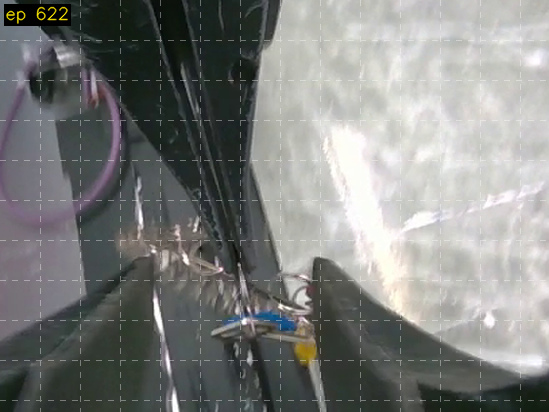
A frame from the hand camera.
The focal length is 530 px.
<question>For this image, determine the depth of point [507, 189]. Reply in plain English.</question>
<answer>The depth is 42.4 centimeters.</answer>
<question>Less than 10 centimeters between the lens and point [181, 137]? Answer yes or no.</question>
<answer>No.</answer>
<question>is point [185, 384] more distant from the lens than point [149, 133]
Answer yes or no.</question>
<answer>Yes.</answer>
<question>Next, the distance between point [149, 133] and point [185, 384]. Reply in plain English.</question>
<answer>Approximately 28.3 centimeters.</answer>
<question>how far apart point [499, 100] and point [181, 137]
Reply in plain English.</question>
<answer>About 38.0 centimeters.</answer>
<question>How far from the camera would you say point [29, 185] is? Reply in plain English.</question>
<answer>Roughly 46.7 centimeters from the viewpoint.</answer>
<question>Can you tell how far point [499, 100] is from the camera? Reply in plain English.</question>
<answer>Maybe 45.6 centimeters.</answer>
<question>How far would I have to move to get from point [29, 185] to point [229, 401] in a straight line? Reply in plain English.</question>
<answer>Somewhere around 26.2 centimeters.</answer>
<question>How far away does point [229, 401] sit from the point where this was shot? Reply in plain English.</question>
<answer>Its depth is about 38.0 centimeters.</answer>
